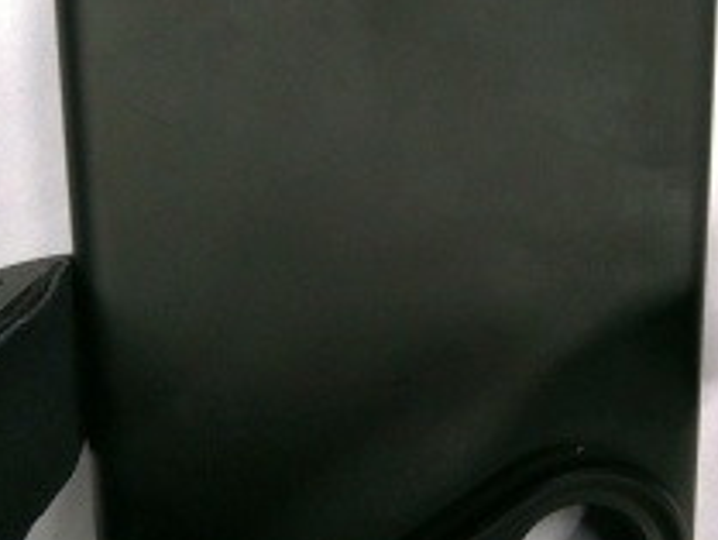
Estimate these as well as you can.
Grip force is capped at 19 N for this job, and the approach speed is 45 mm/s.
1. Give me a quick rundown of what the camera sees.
A dark, flat panel with straight sides fills most of the view. A dark piece with a folded-looking top edge sticks in at the left, and a dark rounded loop shows at the lower right. The image is dim and a bit blurry.
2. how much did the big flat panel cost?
Can't tell from the photo.
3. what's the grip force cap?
The grip force cap is 19 N.
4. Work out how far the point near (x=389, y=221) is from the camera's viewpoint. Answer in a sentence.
The estimated depth of the point near (x=389, y=221) from the camera is 8.0 centimetres.
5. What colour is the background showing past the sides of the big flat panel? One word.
White
